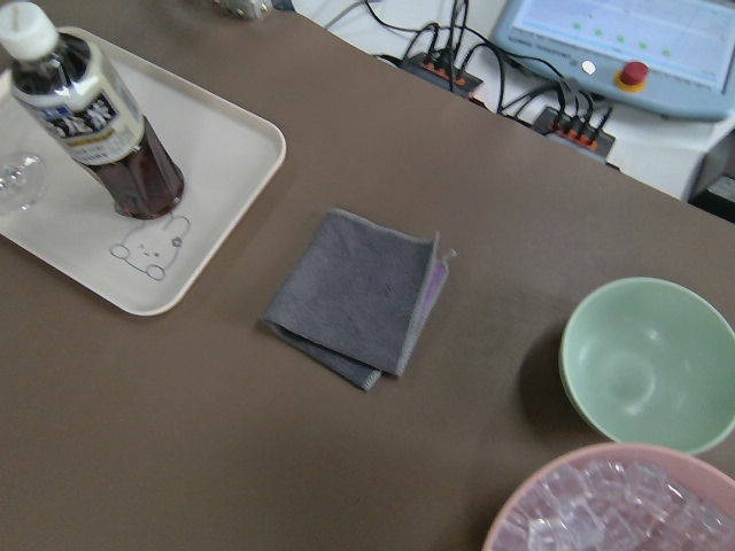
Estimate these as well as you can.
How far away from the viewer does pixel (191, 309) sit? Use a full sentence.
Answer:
Pixel (191, 309) lies at roughly 18.3 inches from the camera.
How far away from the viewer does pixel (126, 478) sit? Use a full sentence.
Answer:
Pixel (126, 478) lies at roughly 16.4 inches from the camera.
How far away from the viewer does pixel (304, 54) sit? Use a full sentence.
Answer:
Pixel (304, 54) lies at roughly 22.0 inches from the camera.
